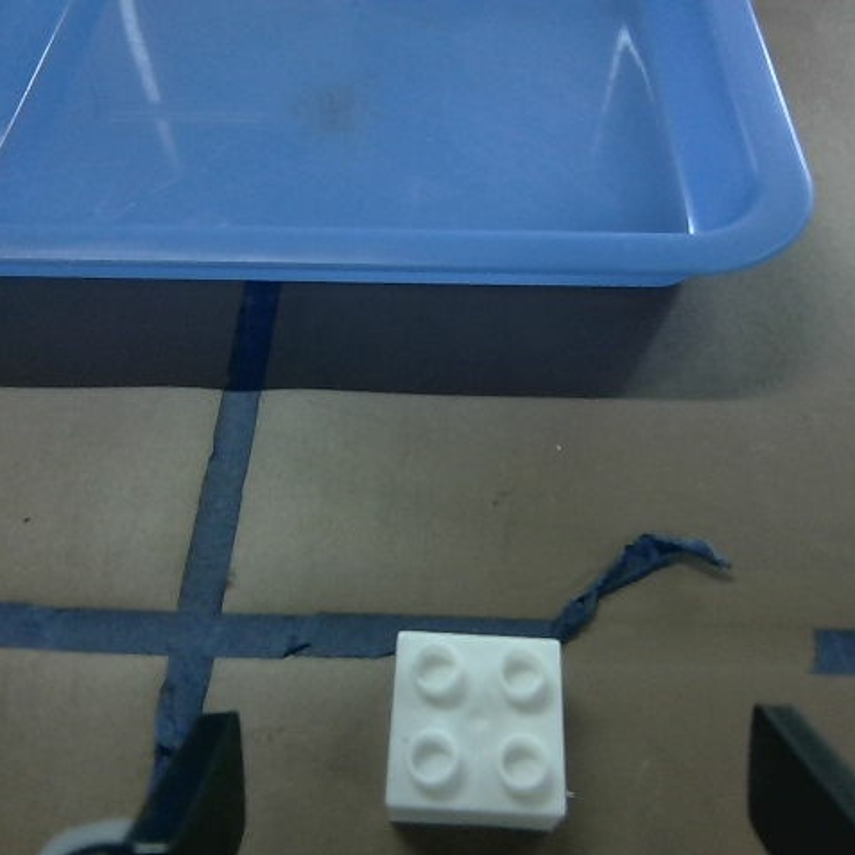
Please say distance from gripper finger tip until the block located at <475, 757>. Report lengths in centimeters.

1.0 centimeters

